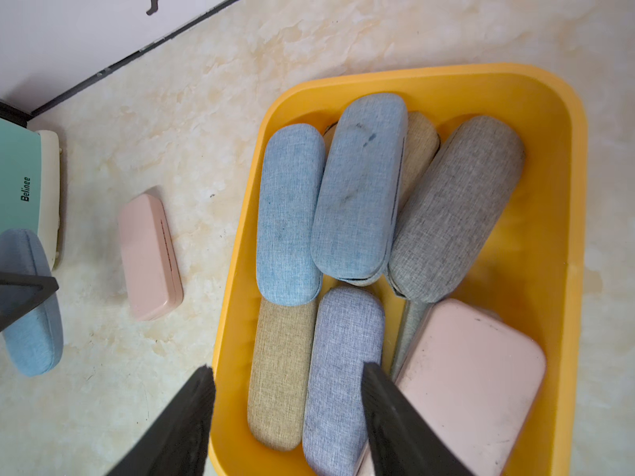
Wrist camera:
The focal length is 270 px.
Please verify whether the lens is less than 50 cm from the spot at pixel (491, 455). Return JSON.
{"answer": true}

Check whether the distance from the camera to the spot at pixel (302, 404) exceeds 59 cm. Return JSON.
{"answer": false}

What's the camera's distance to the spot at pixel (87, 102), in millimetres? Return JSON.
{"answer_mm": 511}

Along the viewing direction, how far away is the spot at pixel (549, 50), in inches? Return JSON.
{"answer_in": 11.0}

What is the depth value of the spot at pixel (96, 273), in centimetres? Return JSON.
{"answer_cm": 41.7}

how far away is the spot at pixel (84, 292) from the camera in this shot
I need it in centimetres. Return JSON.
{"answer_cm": 41.8}

